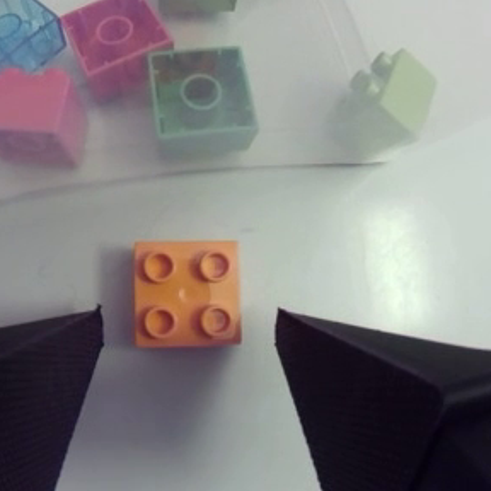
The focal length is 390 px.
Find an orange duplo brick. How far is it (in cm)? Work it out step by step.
Location: (184, 271)
Edges: (135, 294), (239, 294)
Size in the image = 239 - 135 = 104 px
Physical size: about 3.0 cm
Depth = focal length * physical size / size in the image = 390 * 3.0 / 104 = 11.2 cm
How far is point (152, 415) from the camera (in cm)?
12.2
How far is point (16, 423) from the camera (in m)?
0.064
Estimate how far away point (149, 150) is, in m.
0.140
